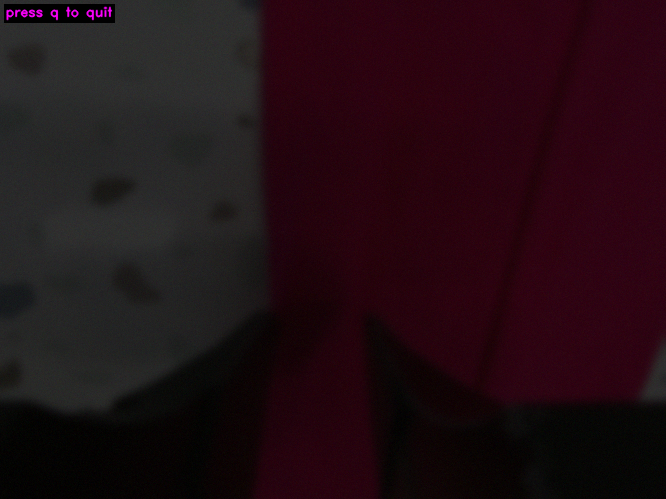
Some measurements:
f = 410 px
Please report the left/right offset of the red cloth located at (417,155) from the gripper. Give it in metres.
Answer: Right 0.039m.
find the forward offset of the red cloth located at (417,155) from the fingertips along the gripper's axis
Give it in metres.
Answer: Around 0.053m.
